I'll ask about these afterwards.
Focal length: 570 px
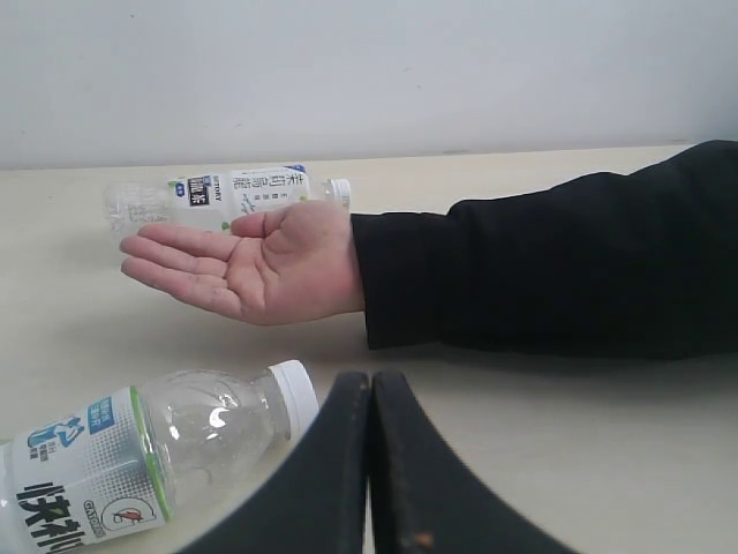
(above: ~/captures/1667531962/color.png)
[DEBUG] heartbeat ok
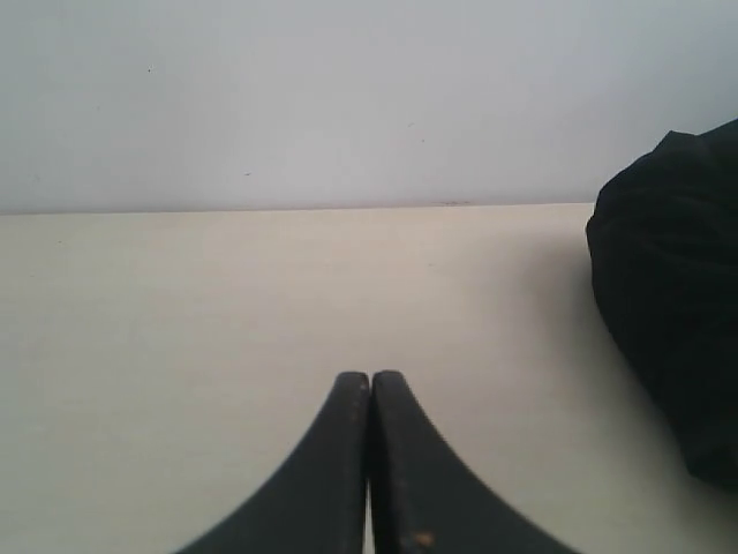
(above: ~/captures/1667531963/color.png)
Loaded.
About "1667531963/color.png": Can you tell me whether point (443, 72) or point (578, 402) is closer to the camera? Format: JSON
{"value": "point (578, 402)"}
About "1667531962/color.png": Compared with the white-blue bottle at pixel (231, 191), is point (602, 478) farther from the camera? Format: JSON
{"value": false}
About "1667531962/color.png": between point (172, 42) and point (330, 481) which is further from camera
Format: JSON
{"value": "point (172, 42)"}
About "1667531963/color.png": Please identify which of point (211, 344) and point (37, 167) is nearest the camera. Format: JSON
{"value": "point (211, 344)"}
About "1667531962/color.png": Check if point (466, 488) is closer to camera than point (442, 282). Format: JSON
{"value": true}
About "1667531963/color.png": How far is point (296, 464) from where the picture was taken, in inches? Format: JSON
{"value_in": 3.2}
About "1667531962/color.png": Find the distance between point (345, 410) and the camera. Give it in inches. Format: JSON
{"value_in": 3.8}
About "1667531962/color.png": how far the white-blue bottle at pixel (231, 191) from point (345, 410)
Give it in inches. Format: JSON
{"value_in": 16.4}
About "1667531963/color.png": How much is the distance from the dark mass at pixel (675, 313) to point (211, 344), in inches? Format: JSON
{"value_in": 13.4}
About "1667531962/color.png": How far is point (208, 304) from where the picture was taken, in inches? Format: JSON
{"value_in": 13.2}
